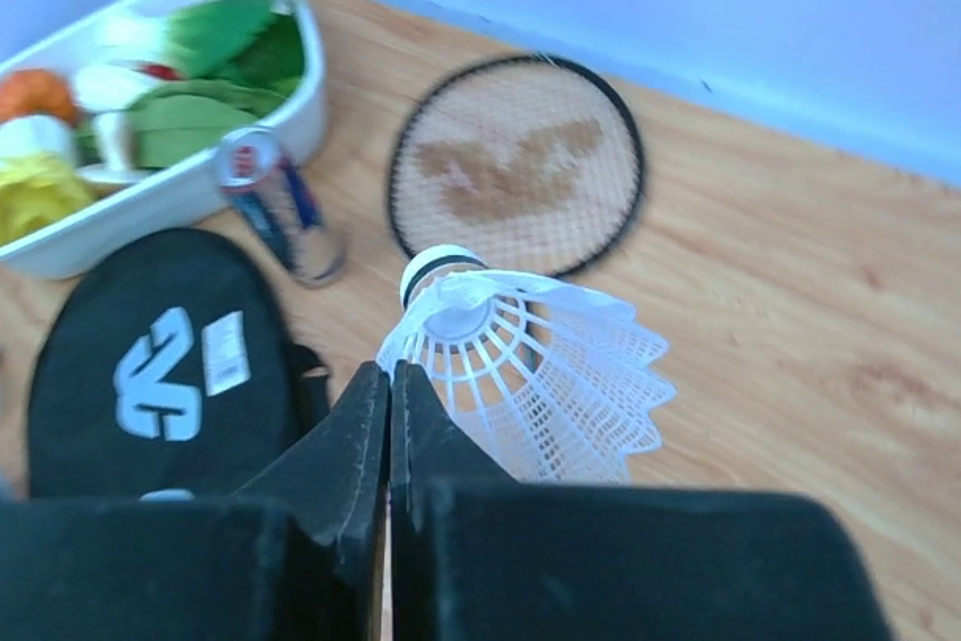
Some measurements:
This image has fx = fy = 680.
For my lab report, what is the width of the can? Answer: 0.050 m
